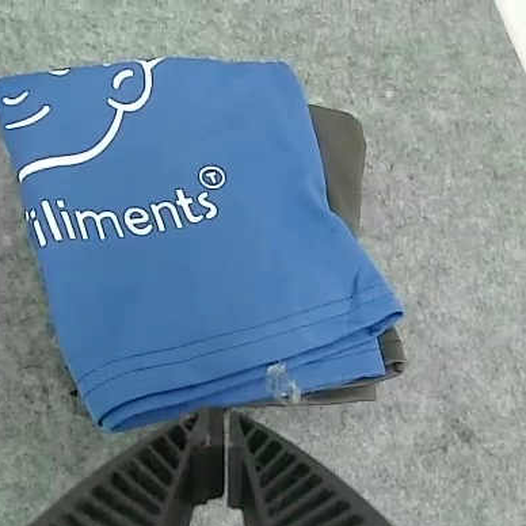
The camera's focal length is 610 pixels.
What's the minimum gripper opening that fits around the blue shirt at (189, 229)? 13.9 centimeters.
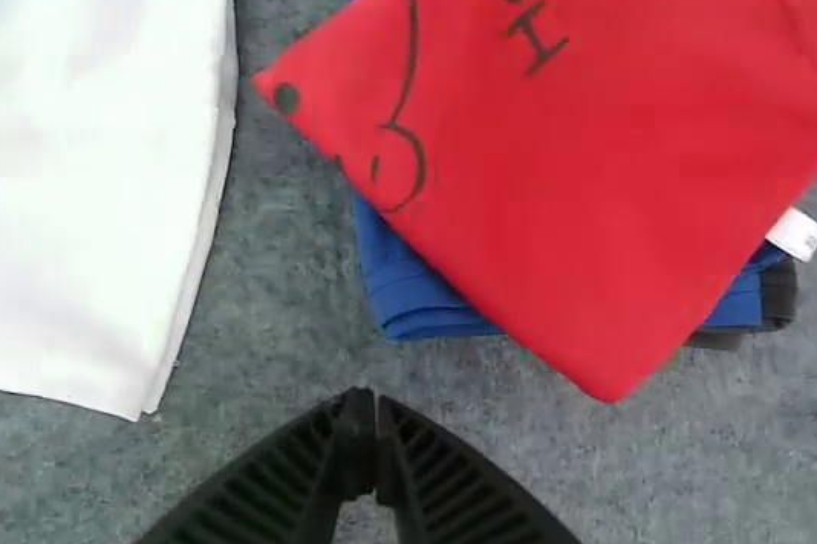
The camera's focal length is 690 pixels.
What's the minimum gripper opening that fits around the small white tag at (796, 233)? 1.6 centimeters.
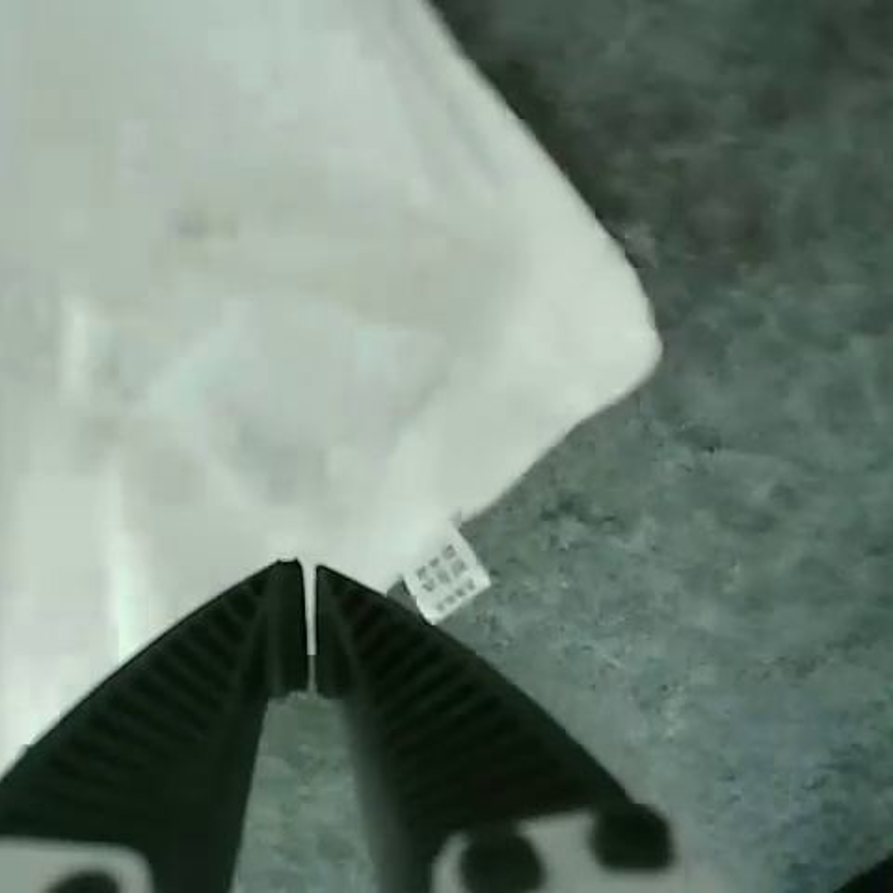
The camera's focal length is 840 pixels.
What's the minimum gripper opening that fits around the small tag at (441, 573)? 1.6 centimeters.
